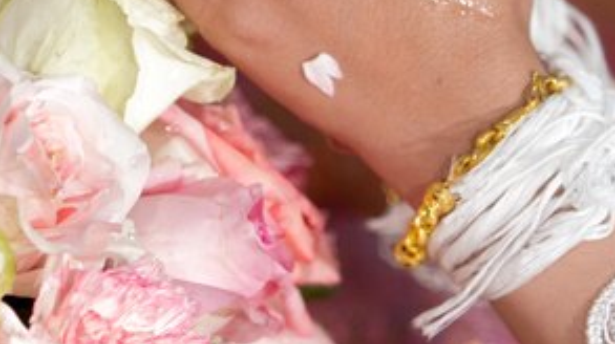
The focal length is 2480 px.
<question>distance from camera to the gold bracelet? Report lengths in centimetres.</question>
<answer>69</answer>
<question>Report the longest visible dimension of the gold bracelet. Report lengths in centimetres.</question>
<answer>7</answer>
